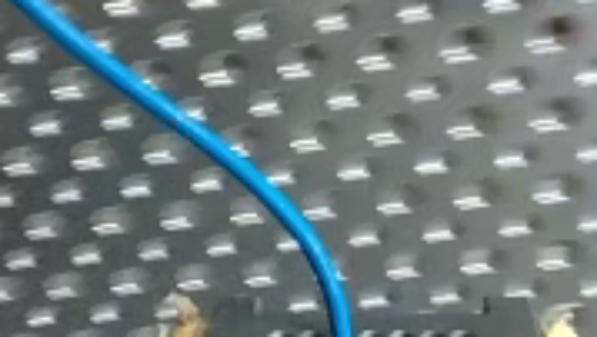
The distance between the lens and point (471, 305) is 0.270m.
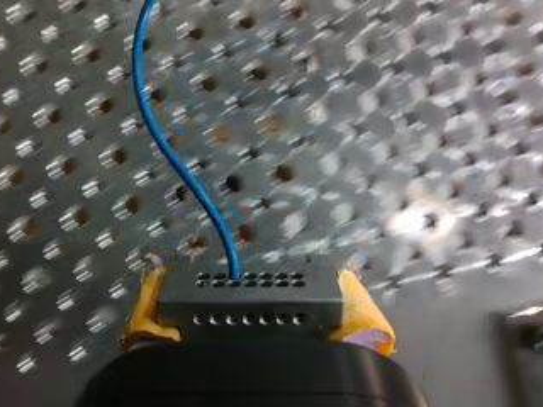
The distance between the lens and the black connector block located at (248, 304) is 0.108m.
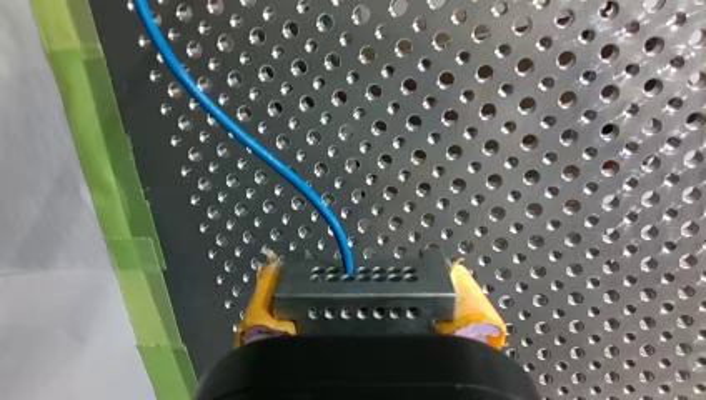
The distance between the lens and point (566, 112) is 0.265m.
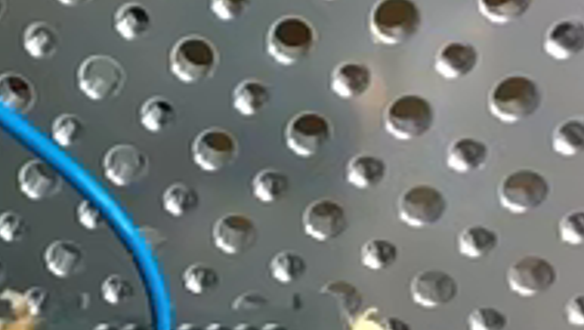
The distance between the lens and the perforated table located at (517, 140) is 0.195m.
